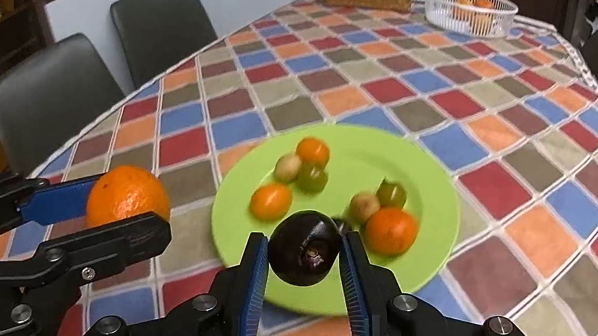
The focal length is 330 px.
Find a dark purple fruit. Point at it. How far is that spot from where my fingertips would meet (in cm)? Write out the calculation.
Where the fingertips would meet: pixel (306, 243), depth ≈ 12.9 cm
Dark purple fruit: pixel (305, 248), depth ≈ 11.1 cm
Forward = object depth − fingertip depth = 11.1 − 12.9 = -1.8 cm
Right of the fingertips ≈ -0.1 cm
Down from the fingertips ≈ -0.3 cm
Straight-line distance = √(forward² + right² + down²) = √((-1.8)² + (-0.1)² + (-0.3)²) = 1.8 cm
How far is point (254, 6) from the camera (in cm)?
157.6
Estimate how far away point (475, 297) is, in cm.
21.1
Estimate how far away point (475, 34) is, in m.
0.666
